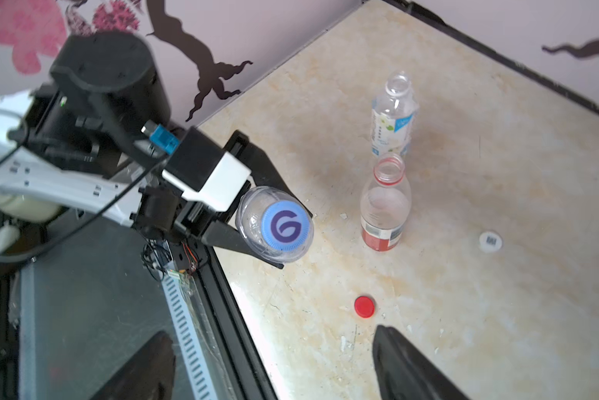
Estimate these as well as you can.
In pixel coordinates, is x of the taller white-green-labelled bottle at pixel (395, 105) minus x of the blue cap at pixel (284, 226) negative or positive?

Positive.

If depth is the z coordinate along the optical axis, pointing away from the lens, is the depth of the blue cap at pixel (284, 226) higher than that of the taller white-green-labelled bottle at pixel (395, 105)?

No.

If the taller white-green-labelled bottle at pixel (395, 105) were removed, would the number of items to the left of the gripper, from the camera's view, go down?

No.

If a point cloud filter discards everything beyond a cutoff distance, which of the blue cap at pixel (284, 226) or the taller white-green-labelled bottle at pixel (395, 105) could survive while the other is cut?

The blue cap.

